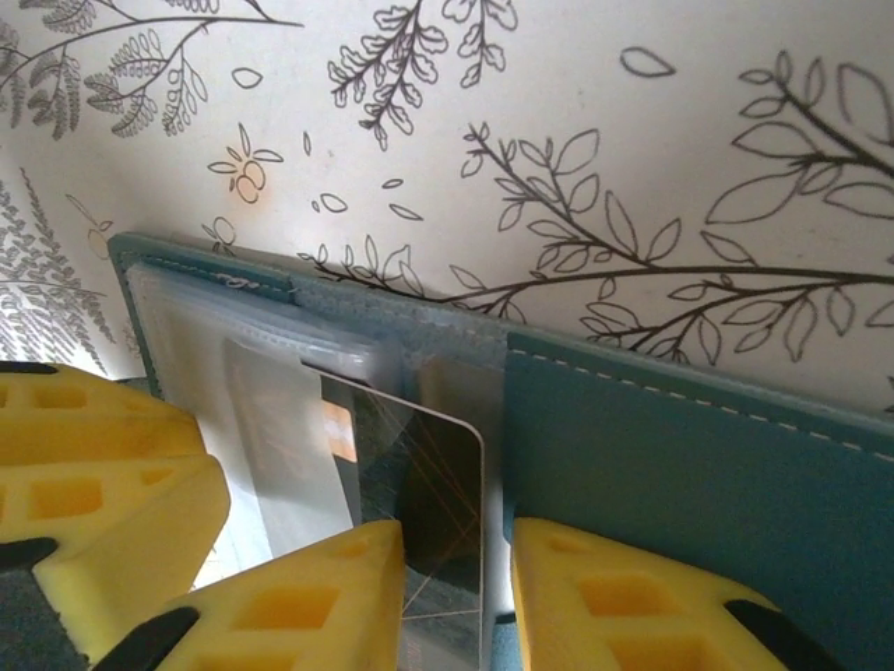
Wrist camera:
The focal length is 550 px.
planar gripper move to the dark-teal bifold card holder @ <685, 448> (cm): right 2.8, up 3.1
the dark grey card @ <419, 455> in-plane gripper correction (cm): left 0.6, up 1.7
